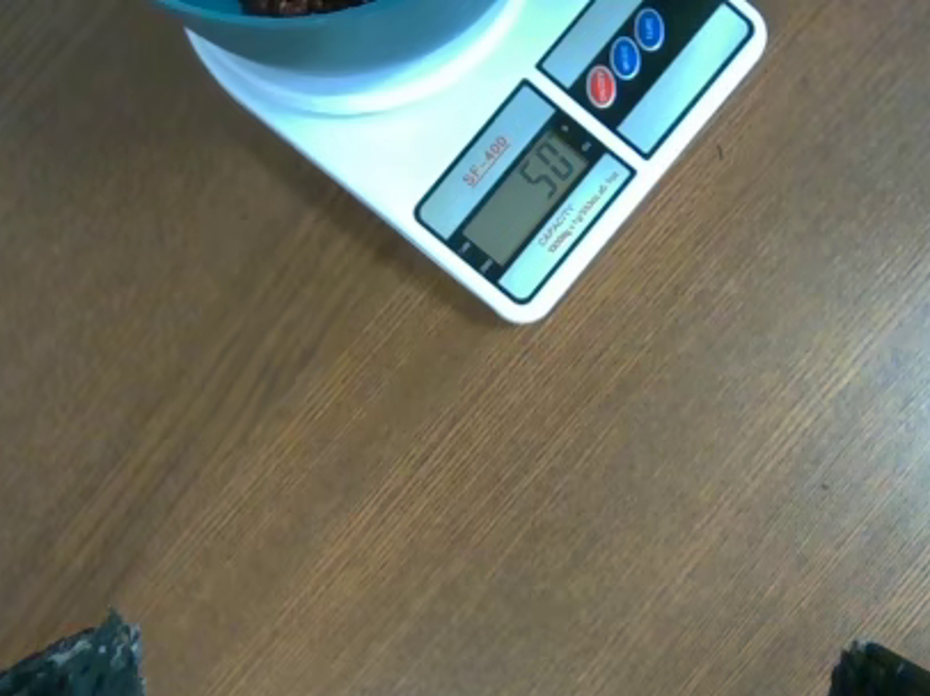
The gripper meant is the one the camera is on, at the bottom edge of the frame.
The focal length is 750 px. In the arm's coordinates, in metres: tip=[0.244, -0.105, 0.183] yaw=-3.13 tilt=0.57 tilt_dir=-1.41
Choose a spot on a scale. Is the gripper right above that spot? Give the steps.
Scale: at (502, 140)
Where the gripper would land: (540, 552)
Gap right in the picture ≈ -0.014 m
Gap up in the picture ≈ 0.156 m
Picture right, in the arm's axes = (cos(yaw), sin(yaw)) = (cos(-3.13), sin(-3.13)) = (-1.000, -0.012)
Picture up, in the arm's axes = (-sin(yaw), cos(yaw)) = (0.012, -1.000)
Move = gap right * picture right + gap up * picture up = -0.014 * (-1.000, -0.012) + 0.156 * (0.012, -1.000) = (0.016, -0.156) m
Target = tip + move = (0.244, -0.105) + (0.016, -0.156) = (0.260, -0.261) m
Length of the move = sqrt(0.016^2 + (-0.156)^2) = 0.157 m
Lined up (within 0.02 m)? 0.157 >= 0.02, so no
